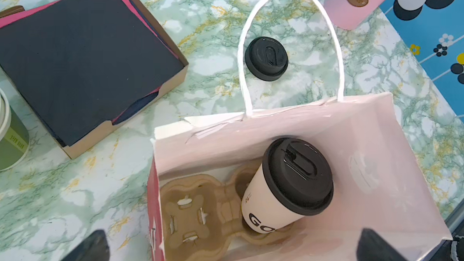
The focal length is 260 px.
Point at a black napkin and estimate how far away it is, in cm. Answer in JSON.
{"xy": [79, 55], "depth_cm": 36.2}
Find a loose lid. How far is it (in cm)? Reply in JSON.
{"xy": [266, 58], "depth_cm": 45.2}
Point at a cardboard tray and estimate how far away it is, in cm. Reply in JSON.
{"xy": [91, 139], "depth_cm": 33.9}
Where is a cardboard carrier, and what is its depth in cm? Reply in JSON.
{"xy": [193, 223], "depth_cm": 32.5}
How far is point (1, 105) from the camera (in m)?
0.255
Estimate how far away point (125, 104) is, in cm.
36.0
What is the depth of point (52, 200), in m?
0.301
